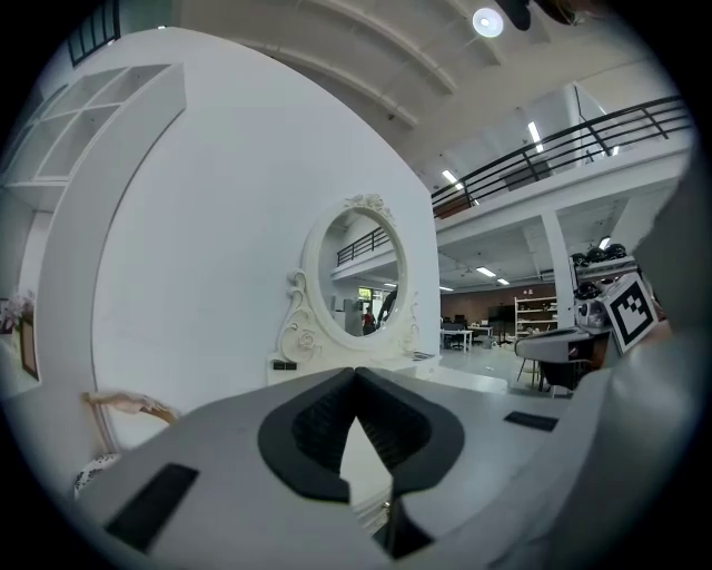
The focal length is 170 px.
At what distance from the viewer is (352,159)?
80.1 cm

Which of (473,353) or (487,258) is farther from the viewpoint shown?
(473,353)

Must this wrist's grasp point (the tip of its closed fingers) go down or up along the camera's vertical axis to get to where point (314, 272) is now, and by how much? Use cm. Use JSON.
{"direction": "up", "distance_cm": 8.7}

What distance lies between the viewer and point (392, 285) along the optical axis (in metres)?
0.820

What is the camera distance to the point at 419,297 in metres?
0.860

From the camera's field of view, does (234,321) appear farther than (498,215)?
No

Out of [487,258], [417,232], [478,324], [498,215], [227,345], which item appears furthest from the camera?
[478,324]

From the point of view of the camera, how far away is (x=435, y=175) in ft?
14.593

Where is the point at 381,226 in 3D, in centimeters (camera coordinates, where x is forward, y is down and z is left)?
(83.3, -28.6, -13.6)

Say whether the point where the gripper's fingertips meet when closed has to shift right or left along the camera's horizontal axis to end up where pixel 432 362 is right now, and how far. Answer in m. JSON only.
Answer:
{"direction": "right", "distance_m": 0.341}

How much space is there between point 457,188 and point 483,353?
4552mm

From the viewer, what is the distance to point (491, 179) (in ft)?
7.789

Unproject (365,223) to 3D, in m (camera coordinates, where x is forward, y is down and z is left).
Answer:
(0.786, -0.285, -0.052)

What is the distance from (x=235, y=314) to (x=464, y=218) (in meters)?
3.424

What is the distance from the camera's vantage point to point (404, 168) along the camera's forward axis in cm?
108.2

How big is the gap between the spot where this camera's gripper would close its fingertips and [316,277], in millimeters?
491

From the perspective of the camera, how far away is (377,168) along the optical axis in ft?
2.962

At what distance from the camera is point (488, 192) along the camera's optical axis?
8.021ft

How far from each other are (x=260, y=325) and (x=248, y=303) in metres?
0.083

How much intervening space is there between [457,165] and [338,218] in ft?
17.971

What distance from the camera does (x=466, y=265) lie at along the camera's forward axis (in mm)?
4400

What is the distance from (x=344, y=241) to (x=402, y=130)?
5.030 meters

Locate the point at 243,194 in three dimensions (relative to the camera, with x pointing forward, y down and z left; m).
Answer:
(0.505, -0.320, 0.407)

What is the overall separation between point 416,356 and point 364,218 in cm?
70.0

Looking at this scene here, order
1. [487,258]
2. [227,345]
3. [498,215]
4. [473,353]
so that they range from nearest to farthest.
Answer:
1. [227,345]
2. [498,215]
3. [487,258]
4. [473,353]

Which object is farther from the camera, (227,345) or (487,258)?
(487,258)

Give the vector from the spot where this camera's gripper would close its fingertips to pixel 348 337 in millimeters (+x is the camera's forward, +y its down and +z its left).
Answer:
(496, 156, 30)
